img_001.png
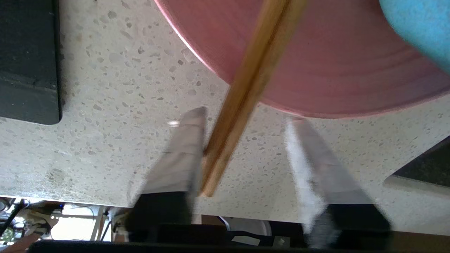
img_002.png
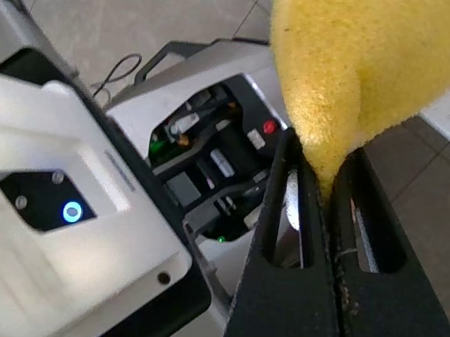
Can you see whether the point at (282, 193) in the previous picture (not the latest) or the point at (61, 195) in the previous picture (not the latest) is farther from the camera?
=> The point at (282, 193) in the previous picture (not the latest).
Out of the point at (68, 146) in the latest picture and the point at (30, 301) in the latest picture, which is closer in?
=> The point at (30, 301) in the latest picture.
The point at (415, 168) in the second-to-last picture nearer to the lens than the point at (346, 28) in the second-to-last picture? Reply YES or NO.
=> NO.
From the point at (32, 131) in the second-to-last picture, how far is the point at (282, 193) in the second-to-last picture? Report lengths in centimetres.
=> About 21.4 cm.
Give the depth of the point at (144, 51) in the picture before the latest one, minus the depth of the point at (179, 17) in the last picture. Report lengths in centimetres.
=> -145.3 cm.
